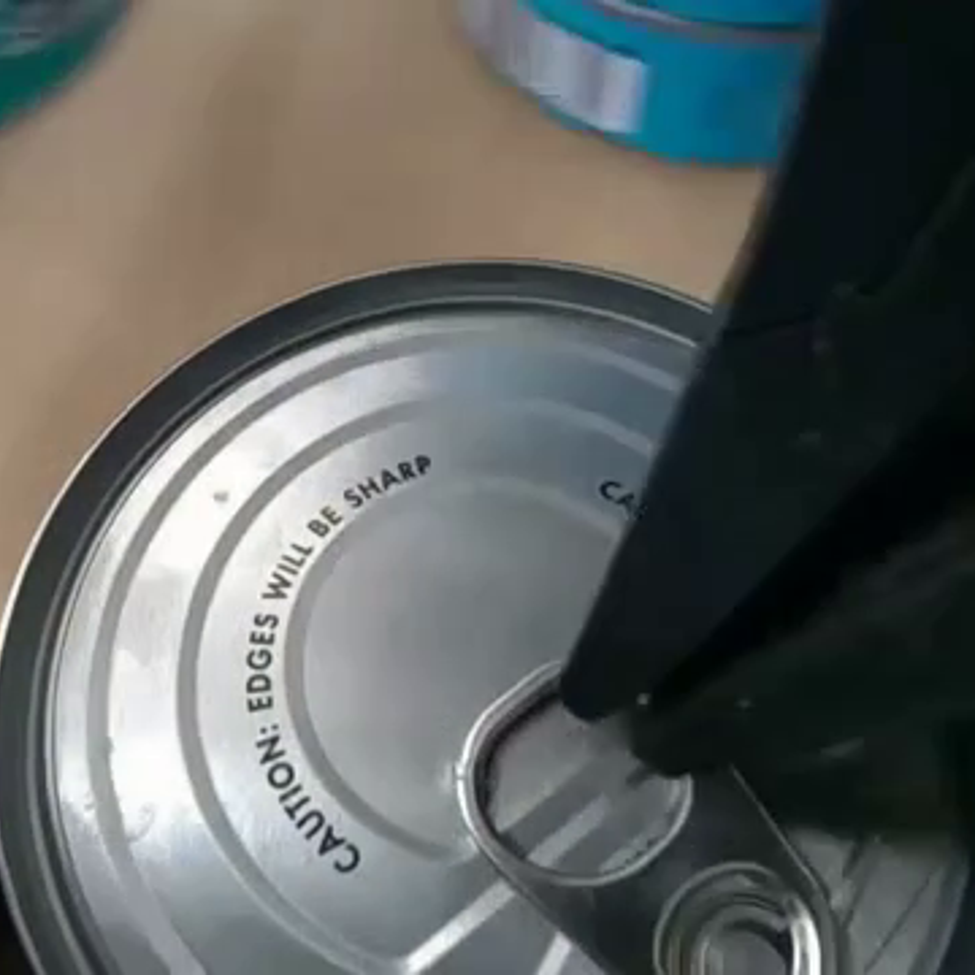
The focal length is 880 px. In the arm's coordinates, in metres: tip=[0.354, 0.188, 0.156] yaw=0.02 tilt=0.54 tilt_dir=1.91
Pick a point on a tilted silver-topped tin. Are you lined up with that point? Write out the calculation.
Tilted silver-topped tin: at (415, 651)
Where the gripper would land: (476, 649)
Error right in the picture: about -0.002 m
Error up in the picture: about 0.000 m
Picture right, in the arm's axes = (cos(yaw), sin(yaw)) = (cos(0.02), sin(0.02)) = (1.000, 0.020)
Picture up, in the arm's axes = (-sin(yaw), cos(yaw)) = (-0.020, 1.000)
Move = error right * picture right + error up * picture up = -0.002 * (1.000, 0.020) + 0.000 * (-0.020, 1.000) = (-0.002, 0.000) m
Target = tip + move = (0.354, 0.188) + (-0.002, 0.000) = (0.352, 0.188) m
Length of the move = sqrt((-0.002)^2 + 0.000^2) = 0.002 m
Lined up (within 0.02 m)? 0.002 < 0.02, so yes
